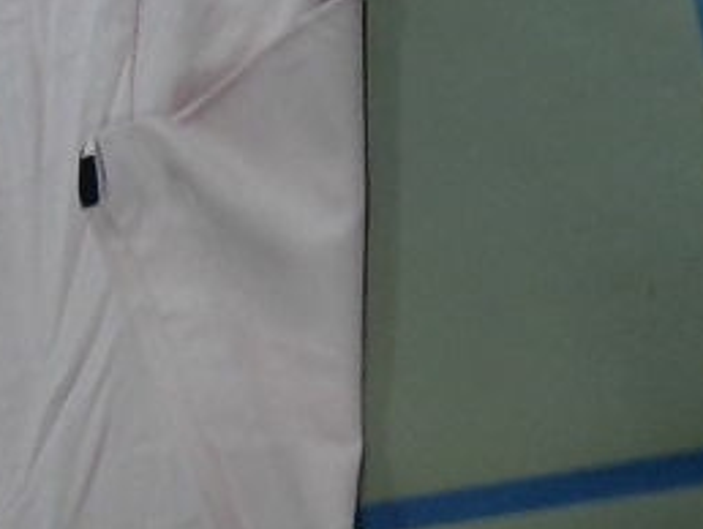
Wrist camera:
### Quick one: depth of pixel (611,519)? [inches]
14.0 inches

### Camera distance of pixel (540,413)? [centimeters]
36.8 centimeters

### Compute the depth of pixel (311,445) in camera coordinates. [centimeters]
38.4 centimeters

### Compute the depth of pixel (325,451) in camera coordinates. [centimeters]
38.3 centimeters

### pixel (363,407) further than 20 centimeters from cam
yes

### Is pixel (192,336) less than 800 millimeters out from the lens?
yes

